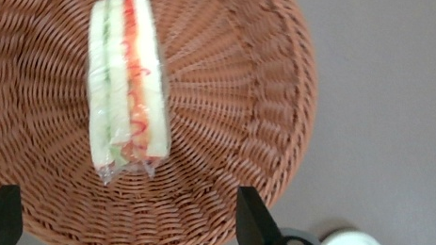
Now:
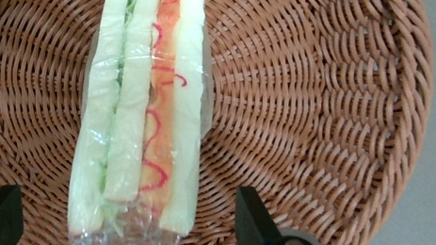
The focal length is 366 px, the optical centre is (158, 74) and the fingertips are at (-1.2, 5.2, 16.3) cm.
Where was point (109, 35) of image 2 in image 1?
[96, 54]
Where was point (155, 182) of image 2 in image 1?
[140, 130]
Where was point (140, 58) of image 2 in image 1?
[118, 63]
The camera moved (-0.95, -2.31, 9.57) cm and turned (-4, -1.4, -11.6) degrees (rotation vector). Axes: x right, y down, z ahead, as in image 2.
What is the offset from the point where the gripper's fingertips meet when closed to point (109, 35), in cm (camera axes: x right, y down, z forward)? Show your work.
Match in image 1: (96, 54)
Lens distortion: small
With the camera's turn undone = (96, 54) rotated by (4, 1.4, 11.6) degrees = (113, 17)
Disparity in y = 17 - 35 = -18 px
Pixels from centre = 17 - 74 = -57 px
Depth = (focal length * move down - pixels from centre * move ahead) / disparity = (366 * (-2.31) - (-57) * 9.57) / (-18) = (-845.46 - (-545.49)) / (-18) = -299.97 / (-18) = 16.7 cm
Right of the camera = (x - centre x) * depth / focal length = (109 - 158) * 16.7 / 366 = -2.2 cm
Down from the camera = (y - centre y) * depth / focal length = (35 - 74) * 16.7 / 366 = -1.8 cm
Offset = (right, down, depth) - fingertips = (-2.2, -1.8, 16.7) - (-1.2, 5.2, 16.3) = (-1.0, -7.0, 0.4) cm
Between the fingers? no
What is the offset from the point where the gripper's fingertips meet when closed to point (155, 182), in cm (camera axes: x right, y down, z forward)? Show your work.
Match in image 1: (140, 130)
Lens distortion: small
With the camera's turn undone = (140, 130) rotated by (4, 1.4, 11.6) degrees = (141, 100)
Disparity in y = 100 - 182 = -82 px
Pixels from centre = 100 - 74 = 26 px
Depth = (focal length * move down - pixels from centre * move ahead) / disparity = (366 * (-2.31) - 26 * 9.57) / (-82) = (-845.46 - 248.82) / (-82) = -1094.28 / (-82) = 13.3 cm
Right of the camera = (x - centre x) * depth / focal length = (155 - 158) * 13.3 / 366 = -0.1 cm
Down from the camera = (y - centre y) * depth / focal length = (182 - 74) * 13.3 / 366 = 3.9 cm
Offset = (right, down, depth) - fingertips = (-0.1, 3.9, 13.3) - (-1.2, 5.2, 16.3) = (1.1, -1.3, -3.0) cm
Between the fingers? maybe
